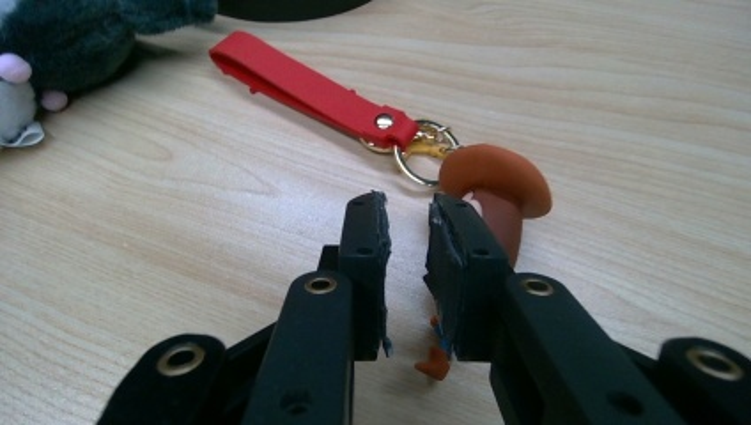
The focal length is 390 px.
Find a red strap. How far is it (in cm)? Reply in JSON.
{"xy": [275, 75], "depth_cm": 17.0}
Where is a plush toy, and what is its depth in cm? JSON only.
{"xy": [66, 38], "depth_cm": 14.9}
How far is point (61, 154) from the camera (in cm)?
16.0
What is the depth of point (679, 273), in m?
0.14
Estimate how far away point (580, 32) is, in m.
0.21
